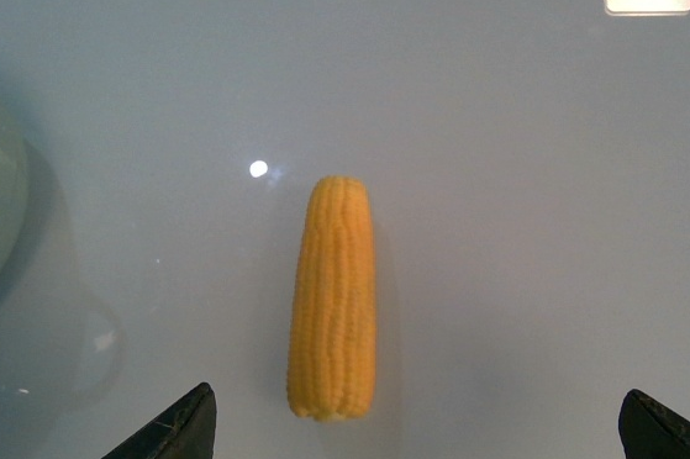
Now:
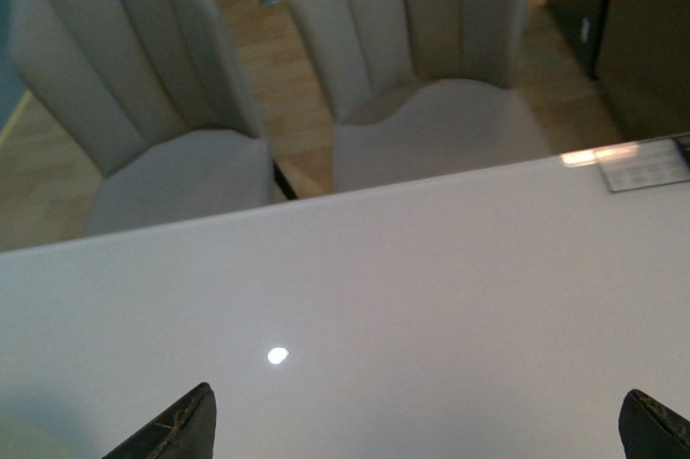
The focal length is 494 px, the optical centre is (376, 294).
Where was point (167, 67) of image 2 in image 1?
out of view
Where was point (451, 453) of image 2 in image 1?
[458, 170]
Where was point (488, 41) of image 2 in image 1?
out of view
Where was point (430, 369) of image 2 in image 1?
[449, 82]
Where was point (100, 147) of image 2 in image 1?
out of view
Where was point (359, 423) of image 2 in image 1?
[356, 126]
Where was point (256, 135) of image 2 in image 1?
out of view
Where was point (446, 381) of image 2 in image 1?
[466, 97]
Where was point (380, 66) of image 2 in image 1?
out of view
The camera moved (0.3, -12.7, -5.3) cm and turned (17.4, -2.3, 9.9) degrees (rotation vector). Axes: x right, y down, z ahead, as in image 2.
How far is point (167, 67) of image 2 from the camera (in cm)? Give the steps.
Match in image 1: out of view, so can't triangulate
Depth ≈ 113.5 cm
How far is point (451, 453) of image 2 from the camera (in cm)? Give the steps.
Match in image 1: (458, 170)
Lens distortion: small
With the camera's turn undone = (458, 170) rotated by (-17.4, 2.3, -9.9) degrees = (466, 308)
Parallax in y = 308 - 453 = -145 px
Pixels from centre = 308 - 294 = 14 px
Depth = (focal length · move down - pixels from centre · move ahead) / parallax = (494 · (-12.7) - 14 · (-5.3)) / (-145) = (-6273.8 - (-74.2)) / (-145) = -6199.6 / (-145) = 42.8 cm
